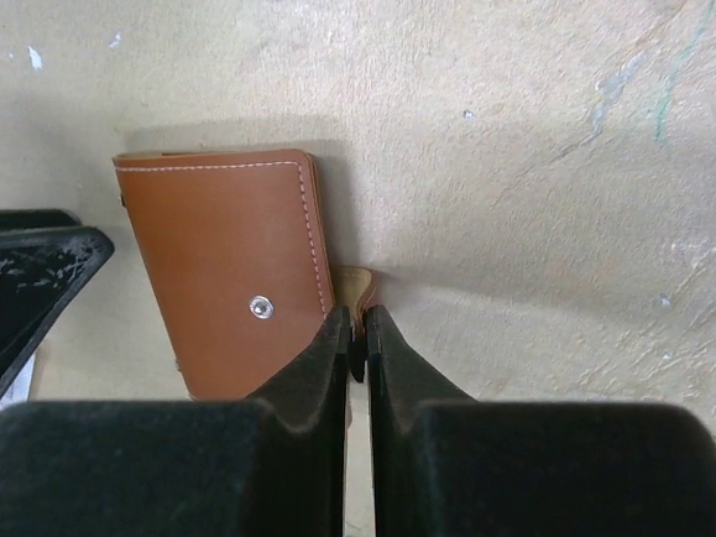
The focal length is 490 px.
Query: What distance is there between the spot at column 58, row 292 and the spot at column 42, row 316 (centimeters)?
Result: 0.9cm
Query: Find the distance between the spot at column 58, row 292 and the camera. Measure in centimeters.
Result: 16.7cm
Query: Ranking the spot at column 140, row 313 and the spot at column 322, row 408 by distance from the camera, which comes out farther?
Result: the spot at column 140, row 313
Query: Of the spot at column 42, row 316 and the spot at column 580, row 108, which one is farther from the camera?
Result: the spot at column 42, row 316
Query: In this picture, how far from the camera is the spot at column 348, row 277 (centimeters)?
Result: 16.6cm
Query: how far away is the spot at column 140, row 313 from the spot at column 348, row 277
Measure in centimeters.
Result: 10.7cm
